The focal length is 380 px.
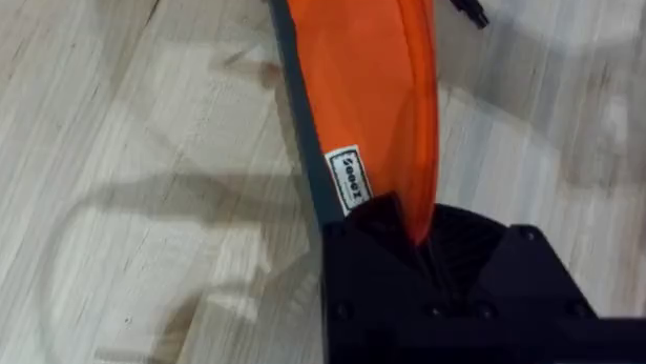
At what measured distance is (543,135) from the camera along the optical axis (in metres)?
0.30

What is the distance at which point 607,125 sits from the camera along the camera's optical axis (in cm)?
31.5

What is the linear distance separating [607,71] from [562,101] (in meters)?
0.06

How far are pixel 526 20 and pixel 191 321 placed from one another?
334 millimetres

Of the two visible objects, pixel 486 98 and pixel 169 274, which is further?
pixel 486 98

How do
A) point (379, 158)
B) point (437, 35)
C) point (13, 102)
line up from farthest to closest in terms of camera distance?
point (437, 35), point (13, 102), point (379, 158)

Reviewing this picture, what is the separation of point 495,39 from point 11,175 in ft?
1.13

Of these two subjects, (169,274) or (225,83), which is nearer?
(169,274)

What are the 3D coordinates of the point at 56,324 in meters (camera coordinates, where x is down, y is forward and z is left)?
(0.081, 0.214, 0.152)

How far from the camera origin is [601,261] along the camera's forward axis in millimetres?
298

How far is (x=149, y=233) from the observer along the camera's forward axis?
9.10 inches

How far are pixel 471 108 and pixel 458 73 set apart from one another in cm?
2.9

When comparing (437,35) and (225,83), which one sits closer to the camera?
(225,83)

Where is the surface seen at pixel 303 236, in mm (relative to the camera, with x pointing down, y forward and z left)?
(36, 251, 13)

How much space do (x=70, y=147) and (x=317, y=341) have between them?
19.3 centimetres

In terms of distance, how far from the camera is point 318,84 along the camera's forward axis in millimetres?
213

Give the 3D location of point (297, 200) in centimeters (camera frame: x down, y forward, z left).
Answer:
(1.2, 25.3, 1.7)

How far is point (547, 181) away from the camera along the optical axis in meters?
0.30

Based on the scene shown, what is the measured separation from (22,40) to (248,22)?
13.8cm

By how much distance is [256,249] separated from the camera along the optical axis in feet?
0.80

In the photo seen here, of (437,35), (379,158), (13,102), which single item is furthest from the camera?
(437,35)

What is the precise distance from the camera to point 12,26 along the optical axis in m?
0.23

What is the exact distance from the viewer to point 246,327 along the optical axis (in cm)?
23.6
